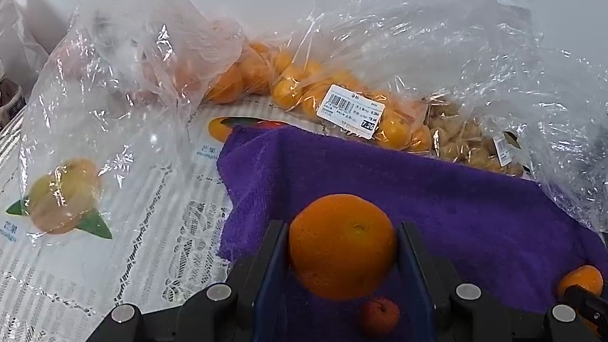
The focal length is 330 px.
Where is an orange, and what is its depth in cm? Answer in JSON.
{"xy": [343, 243], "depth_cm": 10.6}
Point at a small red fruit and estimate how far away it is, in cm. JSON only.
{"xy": [378, 313], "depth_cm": 16.1}
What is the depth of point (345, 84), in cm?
32.7
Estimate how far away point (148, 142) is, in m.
0.218
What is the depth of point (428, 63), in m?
0.350
